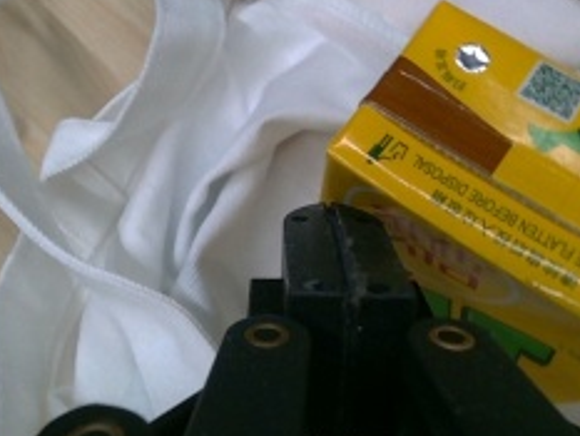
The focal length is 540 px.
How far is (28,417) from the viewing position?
0.473 feet

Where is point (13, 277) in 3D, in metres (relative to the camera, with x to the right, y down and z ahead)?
(-0.081, 0.018, 0.156)

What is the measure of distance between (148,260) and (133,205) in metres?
0.019

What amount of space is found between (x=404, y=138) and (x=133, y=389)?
0.344ft

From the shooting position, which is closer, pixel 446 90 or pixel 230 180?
pixel 446 90

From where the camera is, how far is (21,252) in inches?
6.26

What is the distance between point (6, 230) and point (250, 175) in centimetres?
10.1

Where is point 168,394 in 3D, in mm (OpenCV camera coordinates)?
(-31, 44, 135)

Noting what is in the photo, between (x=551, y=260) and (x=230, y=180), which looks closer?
(x=551, y=260)

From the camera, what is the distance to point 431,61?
0.110 meters

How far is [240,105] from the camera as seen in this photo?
0.192 meters

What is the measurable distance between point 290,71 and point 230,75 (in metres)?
0.022

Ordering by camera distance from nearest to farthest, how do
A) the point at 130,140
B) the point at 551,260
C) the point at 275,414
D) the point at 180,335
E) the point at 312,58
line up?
the point at 275,414
the point at 551,260
the point at 180,335
the point at 130,140
the point at 312,58

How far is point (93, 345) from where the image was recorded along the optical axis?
0.159 m

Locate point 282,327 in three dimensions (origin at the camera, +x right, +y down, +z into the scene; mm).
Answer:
(-1, 15, 72)

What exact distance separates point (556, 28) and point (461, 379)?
161 millimetres

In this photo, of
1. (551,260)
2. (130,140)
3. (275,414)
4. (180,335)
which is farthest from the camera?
(130,140)

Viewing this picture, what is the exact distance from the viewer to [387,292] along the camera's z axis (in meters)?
0.074

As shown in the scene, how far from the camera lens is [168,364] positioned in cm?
13.9

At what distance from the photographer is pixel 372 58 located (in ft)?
0.600

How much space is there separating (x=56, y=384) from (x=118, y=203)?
6.2 centimetres

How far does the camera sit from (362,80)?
0.598ft

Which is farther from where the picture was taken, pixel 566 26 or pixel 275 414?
pixel 566 26
